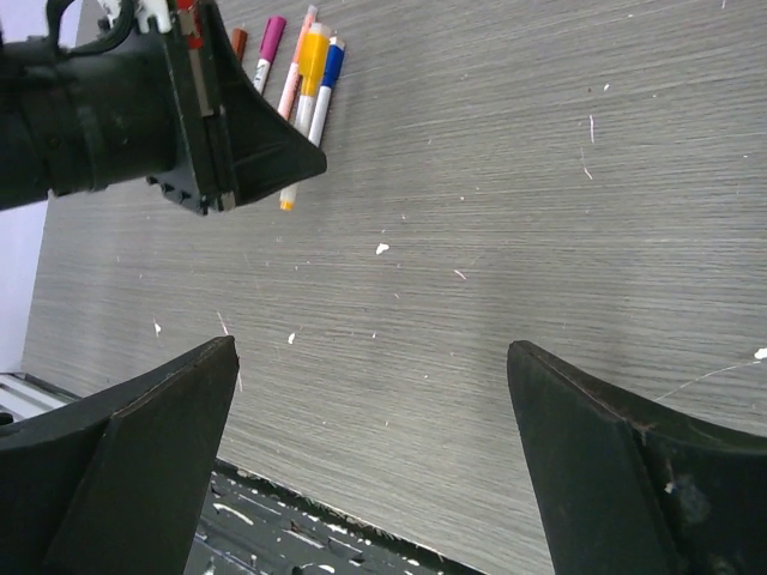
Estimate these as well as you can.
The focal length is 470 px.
How far do the arm's fingertips sit from the blue-ended pen at (337,50)? Answer in inches. Answer in a sentence.
=> The distance separating the blue-ended pen at (337,50) from the fingertips is 12.3 in.
Is the purple-ended pen at (276,24) located at the right of the gripper, in this picture?
=> No.
By how much, and which way, is the yellow-ended pen at (313,56) off to the side of the gripper? Answer in inches. Answer in a sentence.
=> The horizontal offset in the image from the tool tip to the yellow-ended pen at (313,56) is 2.0 in left.
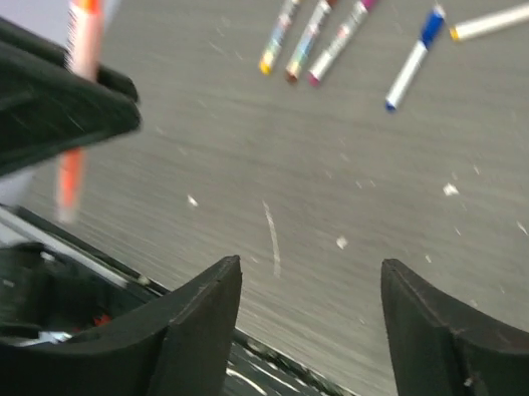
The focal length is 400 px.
How far do the arm's fingertips sit from the yellow-ended pen at (277,36)? Answer in inches. Answer in a sentence.
=> The distance separating the yellow-ended pen at (277,36) from the fingertips is 15.1 in.
Is the orange pen at (85,9) located at the right of the gripper, in this picture?
=> No.
By how much, and which way, is the blue-ended pen at (436,18) off to the side of the gripper? Answer in inches. Answer in a sentence.
=> The horizontal offset in the image from the tool tip to the blue-ended pen at (436,18) is 4.6 in right.
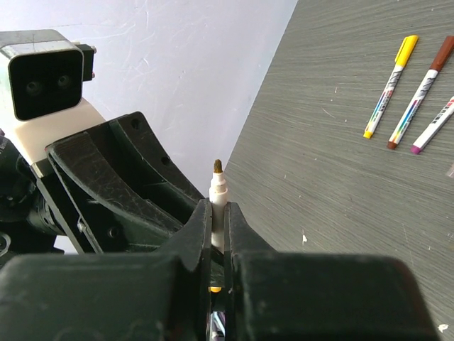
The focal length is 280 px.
How far do the arm's fingertips sit from the brown-ended pen at (430,72)? Answer in inches. Answer in a sentence.
=> The distance separating the brown-ended pen at (430,72) from the fingertips is 13.0 in.
Is the white pen at (447,111) located at the right of the gripper, in this picture?
=> Yes.
By how much, and which way, is the yellow cap at (410,40) off to the side of the gripper? Answer in inches. Answer in a sentence.
=> The horizontal offset in the image from the tool tip to the yellow cap at (410,40) is 9.6 in right.
